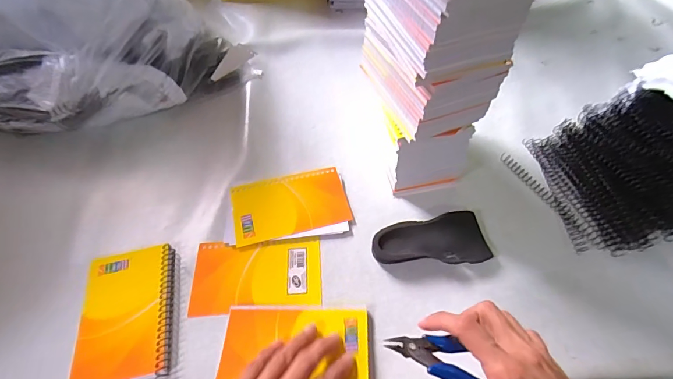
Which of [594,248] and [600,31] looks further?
[600,31]

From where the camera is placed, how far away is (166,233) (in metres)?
0.433

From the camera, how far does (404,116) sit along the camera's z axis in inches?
14.44

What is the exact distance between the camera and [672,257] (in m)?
0.381

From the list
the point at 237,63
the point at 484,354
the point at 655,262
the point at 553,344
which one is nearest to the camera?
the point at 484,354

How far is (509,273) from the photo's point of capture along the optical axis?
0.385m

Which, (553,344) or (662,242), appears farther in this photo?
(662,242)

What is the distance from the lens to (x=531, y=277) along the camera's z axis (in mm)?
379

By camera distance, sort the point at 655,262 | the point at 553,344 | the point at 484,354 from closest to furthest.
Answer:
the point at 484,354 < the point at 553,344 < the point at 655,262

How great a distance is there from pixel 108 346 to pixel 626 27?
839mm

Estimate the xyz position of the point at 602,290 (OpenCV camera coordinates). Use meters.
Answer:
(0.257, 0.097, 0.366)

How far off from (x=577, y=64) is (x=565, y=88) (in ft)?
0.217

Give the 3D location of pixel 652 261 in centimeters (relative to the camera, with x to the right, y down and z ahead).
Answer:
(31.9, 7.2, 38.1)

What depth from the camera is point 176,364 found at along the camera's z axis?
0.350 m

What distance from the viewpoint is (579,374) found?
12.85 inches

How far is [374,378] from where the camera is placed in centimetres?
33.0

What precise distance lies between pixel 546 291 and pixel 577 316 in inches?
1.27

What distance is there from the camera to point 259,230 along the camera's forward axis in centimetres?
42.6

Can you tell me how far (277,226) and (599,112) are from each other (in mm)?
401

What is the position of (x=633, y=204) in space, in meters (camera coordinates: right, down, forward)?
(0.307, 0.015, 0.390)

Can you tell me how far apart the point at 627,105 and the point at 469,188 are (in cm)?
20.6

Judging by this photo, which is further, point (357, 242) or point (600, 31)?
point (600, 31)

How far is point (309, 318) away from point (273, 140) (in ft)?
0.834
